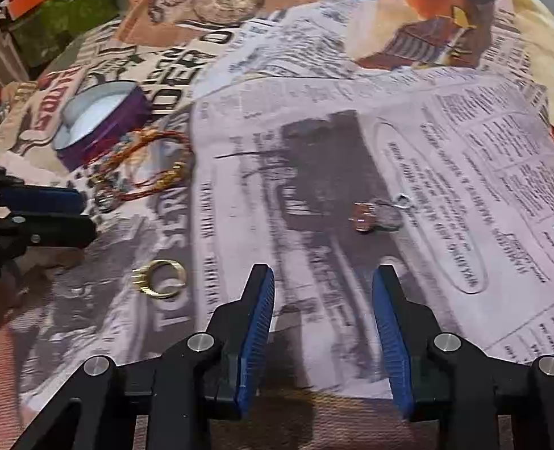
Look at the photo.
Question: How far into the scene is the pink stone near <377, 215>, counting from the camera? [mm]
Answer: I'd say 187mm.

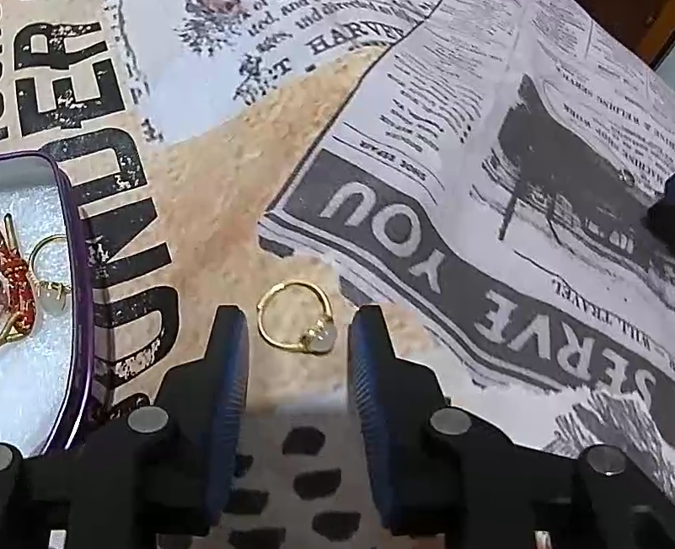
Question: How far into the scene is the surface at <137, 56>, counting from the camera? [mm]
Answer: I'd say 184mm.

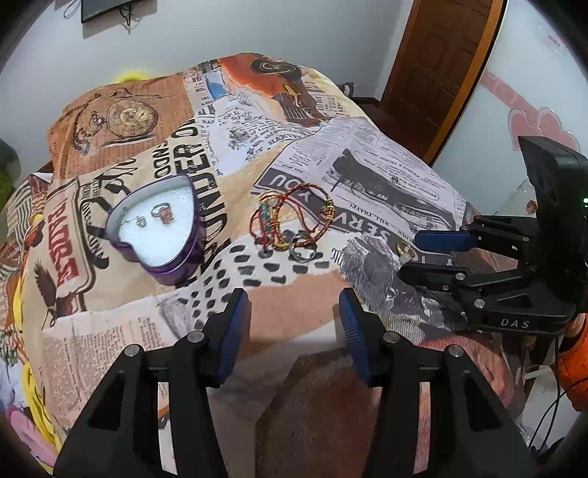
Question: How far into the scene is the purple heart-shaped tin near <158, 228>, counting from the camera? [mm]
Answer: I'd say 178mm.

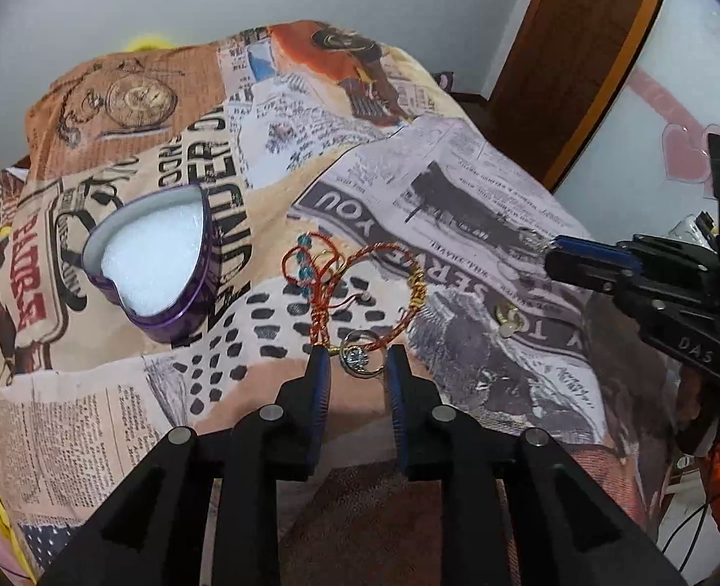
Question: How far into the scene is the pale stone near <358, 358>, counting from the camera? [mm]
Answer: I'd say 137mm.

